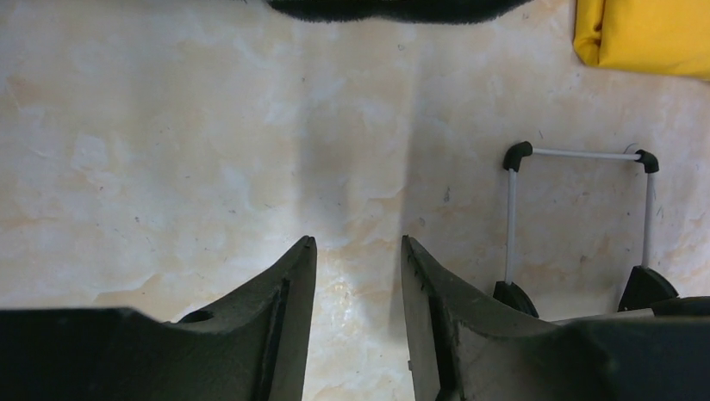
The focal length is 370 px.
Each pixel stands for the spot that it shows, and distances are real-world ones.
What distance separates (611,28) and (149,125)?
0.30 m

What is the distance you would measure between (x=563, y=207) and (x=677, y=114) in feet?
0.52

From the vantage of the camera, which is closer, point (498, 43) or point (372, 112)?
point (372, 112)

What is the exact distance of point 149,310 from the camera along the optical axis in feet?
0.63

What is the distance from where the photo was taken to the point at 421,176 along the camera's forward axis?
0.24m

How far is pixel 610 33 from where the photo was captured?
253mm

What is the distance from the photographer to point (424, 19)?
22.1cm

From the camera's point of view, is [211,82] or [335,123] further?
[335,123]

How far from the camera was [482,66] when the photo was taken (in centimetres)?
24.4

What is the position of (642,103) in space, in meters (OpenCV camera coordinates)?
(0.246, -0.083, 0.312)

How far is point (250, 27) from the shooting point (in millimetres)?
188

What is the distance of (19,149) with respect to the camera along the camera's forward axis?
0.529 ft

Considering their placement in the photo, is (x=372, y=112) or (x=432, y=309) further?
(x=372, y=112)

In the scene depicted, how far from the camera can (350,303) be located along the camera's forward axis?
23.4cm

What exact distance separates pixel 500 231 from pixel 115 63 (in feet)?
0.84

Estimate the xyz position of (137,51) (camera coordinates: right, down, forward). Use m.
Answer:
(-0.101, -0.070, 0.172)

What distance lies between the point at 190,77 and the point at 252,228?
83 mm

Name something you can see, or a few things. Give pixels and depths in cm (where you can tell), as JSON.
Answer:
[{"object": "yellow garment", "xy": [650, 30], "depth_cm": 25.4}, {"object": "dark blanket", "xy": [400, 4]}]
